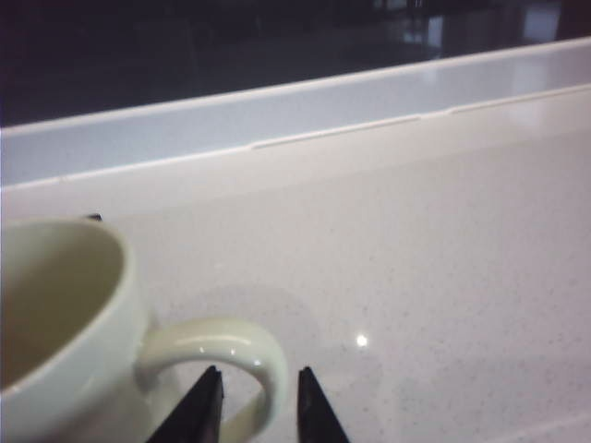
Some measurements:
**Question:** How far back from the lens is the spot at pixel (313, 122) in centimeters?
**Answer:** 45.8

**Question:** How far back from the lens is the spot at pixel (464, 72) in centimeters?
**Answer:** 46.9

**Question:** How far back from the lens is the spot at pixel (416, 425) in centimeters?
**Answer:** 16.7

**Question:** How far back from the lens is the spot at pixel (30, 412) in centimeters?
**Answer:** 8.7

**Question:** How far back from the lens is the spot at pixel (452, 274) in centimeters?
**Answer:** 24.3

**Question:** How far back from the lens is the spot at pixel (124, 226) in centimeters?
**Answer:** 33.3

